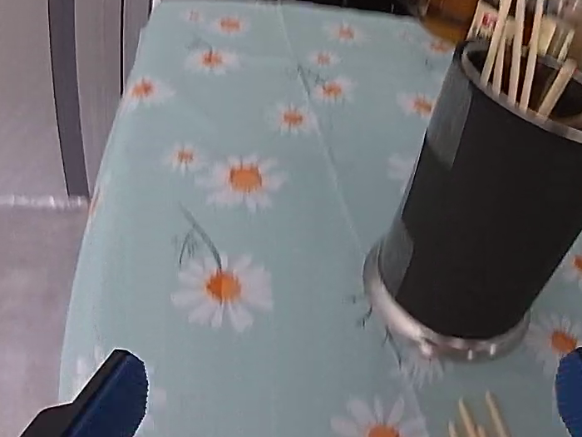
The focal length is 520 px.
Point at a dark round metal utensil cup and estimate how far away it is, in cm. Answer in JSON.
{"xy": [507, 186], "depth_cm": 23.6}
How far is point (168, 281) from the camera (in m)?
0.301
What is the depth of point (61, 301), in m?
1.216
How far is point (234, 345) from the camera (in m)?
0.280
